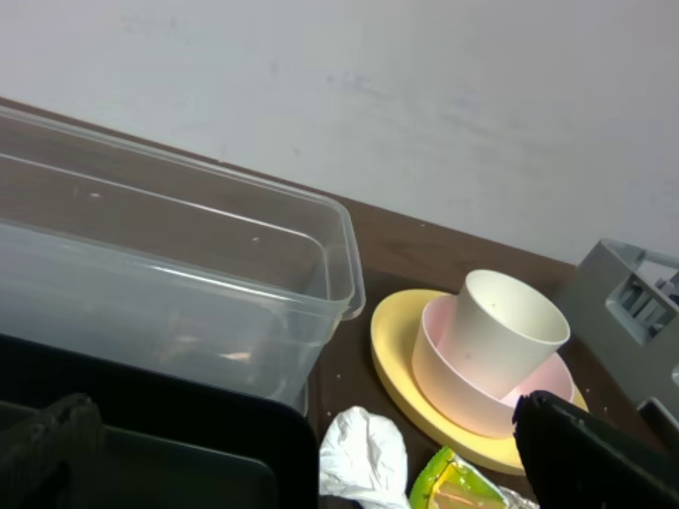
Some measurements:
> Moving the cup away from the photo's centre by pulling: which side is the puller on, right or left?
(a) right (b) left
a
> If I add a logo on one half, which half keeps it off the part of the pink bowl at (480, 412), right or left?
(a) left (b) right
a
